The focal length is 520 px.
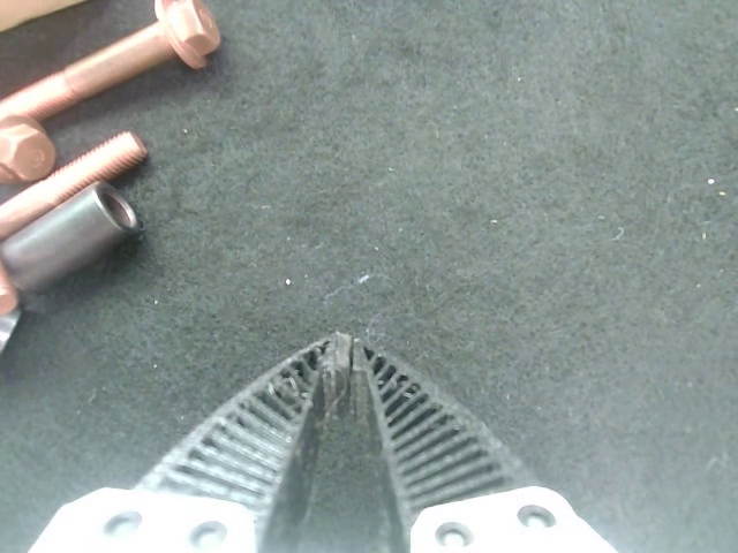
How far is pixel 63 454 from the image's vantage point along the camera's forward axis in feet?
0.526

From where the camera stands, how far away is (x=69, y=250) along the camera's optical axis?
14.7cm

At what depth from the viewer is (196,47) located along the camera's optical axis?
0.156 m

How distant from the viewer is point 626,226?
0.135m

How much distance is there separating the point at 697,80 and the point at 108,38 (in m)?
0.176

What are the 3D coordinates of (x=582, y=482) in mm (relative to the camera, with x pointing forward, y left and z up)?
(133, -55, -54)

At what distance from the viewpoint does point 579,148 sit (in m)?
0.140

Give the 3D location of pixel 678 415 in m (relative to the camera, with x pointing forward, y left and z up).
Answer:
(0.131, -0.078, -0.037)

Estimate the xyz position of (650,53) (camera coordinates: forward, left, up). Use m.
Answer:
(0.140, -0.076, 0.057)

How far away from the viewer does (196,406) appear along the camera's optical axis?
15.6 centimetres

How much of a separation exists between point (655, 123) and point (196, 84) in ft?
0.434

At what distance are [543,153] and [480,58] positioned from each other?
33 mm

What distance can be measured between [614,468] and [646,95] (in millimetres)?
97

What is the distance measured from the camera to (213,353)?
151 mm

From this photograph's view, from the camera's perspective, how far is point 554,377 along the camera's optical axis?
0.138m

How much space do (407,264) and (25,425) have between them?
124 millimetres

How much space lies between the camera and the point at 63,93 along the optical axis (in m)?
0.163

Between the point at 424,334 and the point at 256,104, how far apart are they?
8.5 cm
